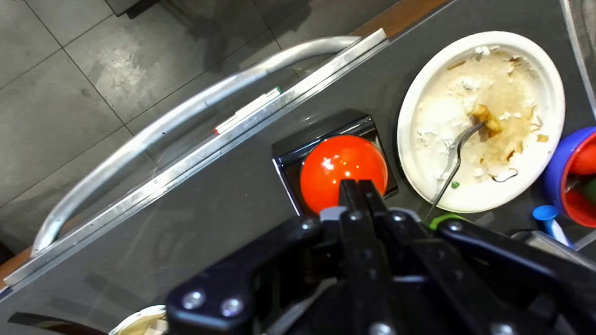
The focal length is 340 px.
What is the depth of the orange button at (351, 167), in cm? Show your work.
True size ≈ 8.6 cm
Endpoints: (300, 182), (384, 159)
Apparent size = √((384 − 300)² + (182 − 159)²) = 87 px
Depth = focal length × true size / apparent size = 340 × 8.6 / 87 = 33.6 cm
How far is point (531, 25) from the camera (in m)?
0.42
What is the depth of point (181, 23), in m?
1.11
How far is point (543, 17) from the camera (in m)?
0.42
